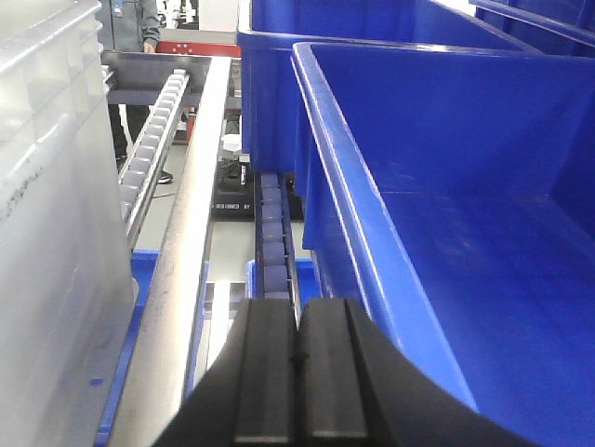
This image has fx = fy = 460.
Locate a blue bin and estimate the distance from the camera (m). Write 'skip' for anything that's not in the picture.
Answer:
(446, 186), 0.56 meters
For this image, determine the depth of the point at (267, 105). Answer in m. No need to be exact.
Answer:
0.54 meters
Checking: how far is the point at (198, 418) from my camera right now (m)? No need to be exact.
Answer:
0.07 meters
